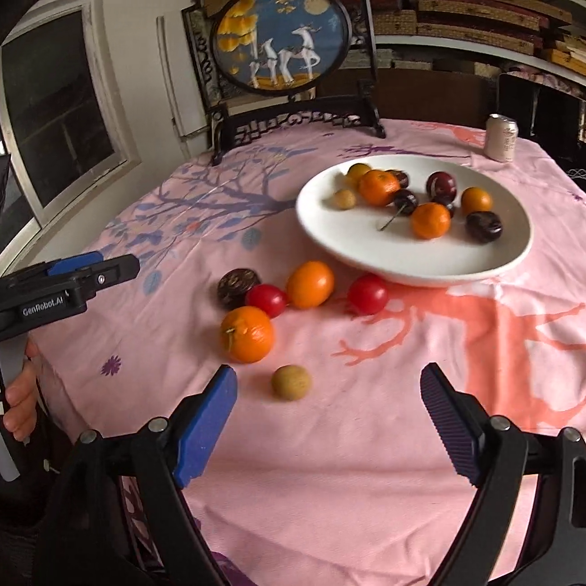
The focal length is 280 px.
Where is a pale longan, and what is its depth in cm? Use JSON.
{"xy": [345, 199], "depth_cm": 29.6}
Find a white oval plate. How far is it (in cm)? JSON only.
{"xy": [425, 266], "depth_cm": 23.6}
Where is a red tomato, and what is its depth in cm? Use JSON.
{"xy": [266, 300], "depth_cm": 20.7}
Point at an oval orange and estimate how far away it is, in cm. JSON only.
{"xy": [310, 284], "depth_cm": 21.0}
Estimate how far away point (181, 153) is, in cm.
125.8
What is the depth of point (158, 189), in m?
0.474
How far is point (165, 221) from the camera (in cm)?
37.8
